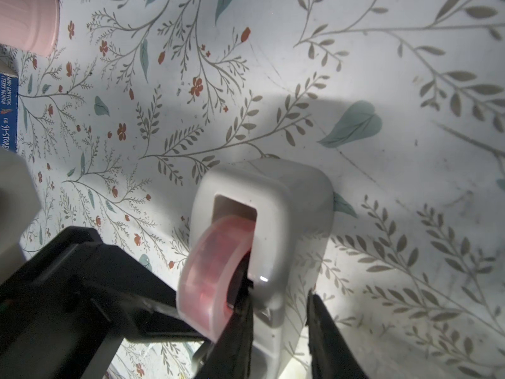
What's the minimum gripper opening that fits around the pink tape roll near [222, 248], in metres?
0.020
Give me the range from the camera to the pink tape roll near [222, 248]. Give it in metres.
0.085
